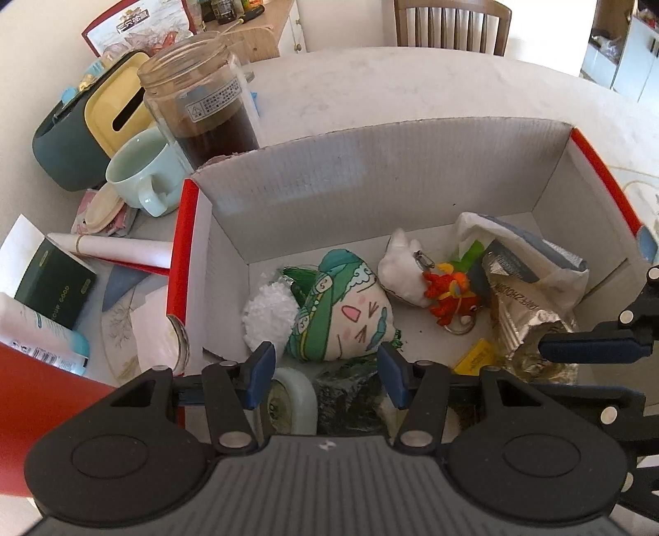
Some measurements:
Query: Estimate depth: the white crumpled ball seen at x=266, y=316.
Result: 20.4 cm
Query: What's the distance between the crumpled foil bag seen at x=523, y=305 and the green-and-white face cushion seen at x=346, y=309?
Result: 10.5 cm
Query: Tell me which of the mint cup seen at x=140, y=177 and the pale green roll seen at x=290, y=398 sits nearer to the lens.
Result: the pale green roll
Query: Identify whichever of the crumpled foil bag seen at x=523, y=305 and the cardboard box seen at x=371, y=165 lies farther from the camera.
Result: the cardboard box
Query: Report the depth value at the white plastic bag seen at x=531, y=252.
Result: 16.4 cm
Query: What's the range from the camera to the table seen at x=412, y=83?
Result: 37.1 cm
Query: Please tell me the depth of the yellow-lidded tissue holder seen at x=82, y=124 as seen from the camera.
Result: 23.8 cm
